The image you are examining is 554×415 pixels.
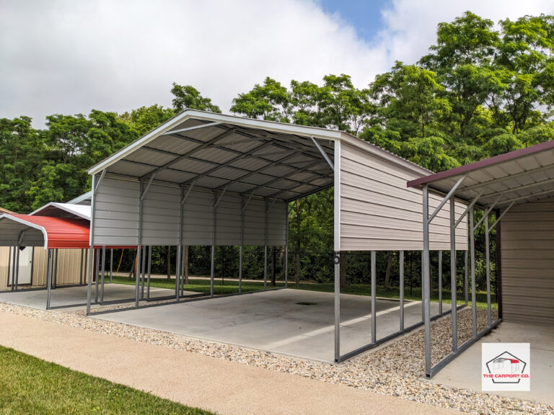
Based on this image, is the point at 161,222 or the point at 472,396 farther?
the point at 161,222

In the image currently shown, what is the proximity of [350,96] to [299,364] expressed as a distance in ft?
42.6

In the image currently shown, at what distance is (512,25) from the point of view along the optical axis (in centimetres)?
1511

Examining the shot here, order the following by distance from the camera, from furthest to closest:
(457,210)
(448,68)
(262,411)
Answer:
(448,68) > (457,210) > (262,411)

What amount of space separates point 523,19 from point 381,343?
1448cm

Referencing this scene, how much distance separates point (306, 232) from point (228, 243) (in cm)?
434

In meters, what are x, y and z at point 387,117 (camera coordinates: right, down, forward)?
(4.38, -3.56, 15.88)

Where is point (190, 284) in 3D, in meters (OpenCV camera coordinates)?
(-4.06, 3.62, 18.89)

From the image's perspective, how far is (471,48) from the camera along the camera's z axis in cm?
1568

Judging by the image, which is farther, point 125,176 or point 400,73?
point 400,73

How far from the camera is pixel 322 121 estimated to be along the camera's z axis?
16953 millimetres

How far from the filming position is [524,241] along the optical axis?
9336mm

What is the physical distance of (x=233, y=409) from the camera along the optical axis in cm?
439

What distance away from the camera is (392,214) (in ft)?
25.6

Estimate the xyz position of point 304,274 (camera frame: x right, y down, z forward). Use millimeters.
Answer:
(1398, 3358, 20188)

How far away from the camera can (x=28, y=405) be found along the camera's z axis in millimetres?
4535

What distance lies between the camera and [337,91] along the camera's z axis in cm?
1730

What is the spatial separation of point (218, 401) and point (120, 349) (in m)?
2.98

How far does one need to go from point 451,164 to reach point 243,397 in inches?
413

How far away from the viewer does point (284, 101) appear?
17.7 m

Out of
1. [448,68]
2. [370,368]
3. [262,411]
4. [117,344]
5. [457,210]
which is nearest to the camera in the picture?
[262,411]

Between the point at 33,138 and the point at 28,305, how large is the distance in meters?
18.4

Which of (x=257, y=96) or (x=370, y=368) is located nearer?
(x=370, y=368)
